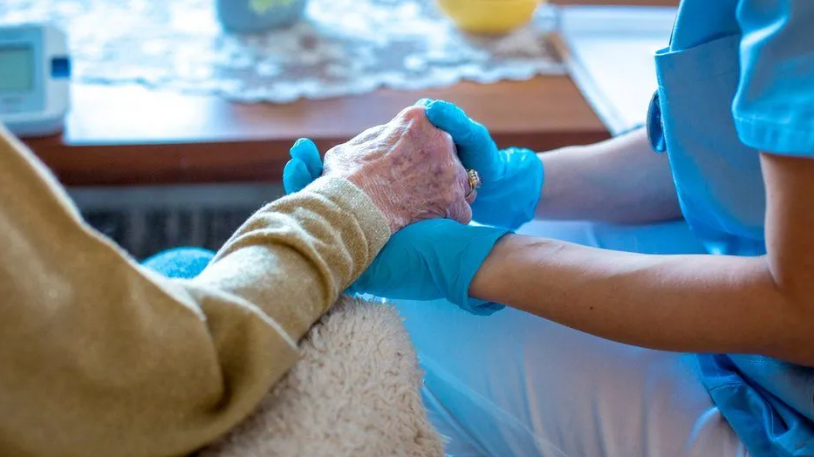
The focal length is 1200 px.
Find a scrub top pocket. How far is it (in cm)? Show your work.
Position in the image: (711, 146)
Endpoints: (688, 49), (734, 253)
Size in the image = sqrt((734 - 688)^2 + (253 - 49)^2) = 209 px
Physical size ≈ 19.0 cm
Depth = focal length * physical size / size in the image = 1200 * 19.0 / 209 = 109.1 cm
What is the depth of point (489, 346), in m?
1.18
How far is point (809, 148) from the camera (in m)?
0.92
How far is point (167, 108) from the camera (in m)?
1.59
